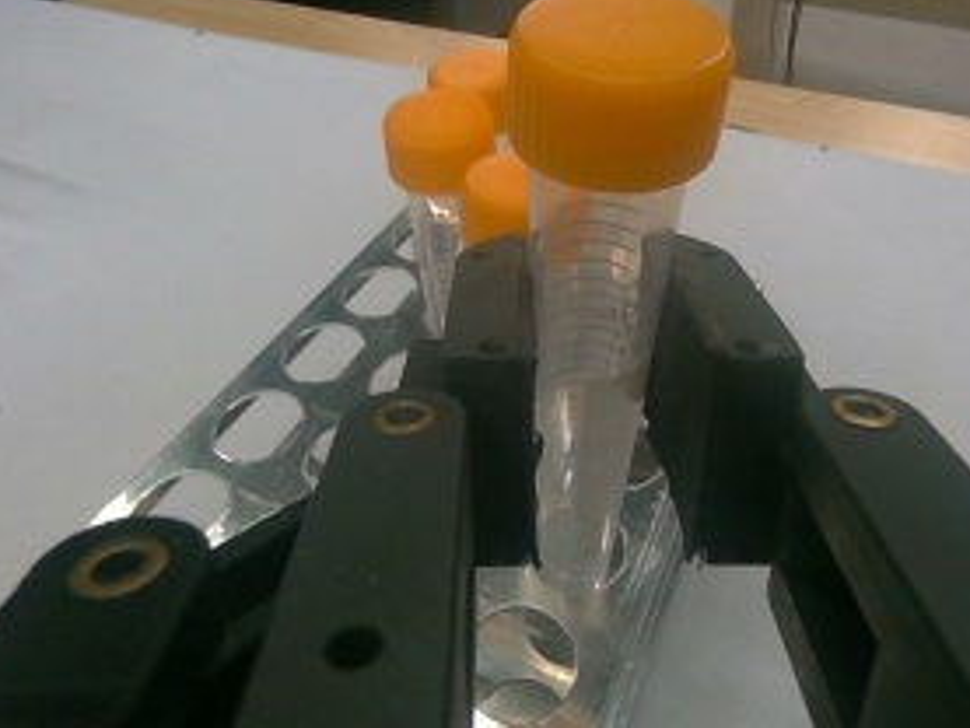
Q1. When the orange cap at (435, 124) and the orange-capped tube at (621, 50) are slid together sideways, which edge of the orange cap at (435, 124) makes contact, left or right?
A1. right

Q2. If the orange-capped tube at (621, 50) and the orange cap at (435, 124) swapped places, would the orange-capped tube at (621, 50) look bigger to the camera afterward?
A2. no

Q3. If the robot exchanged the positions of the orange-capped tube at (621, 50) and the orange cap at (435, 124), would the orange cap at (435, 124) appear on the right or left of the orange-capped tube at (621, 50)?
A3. right

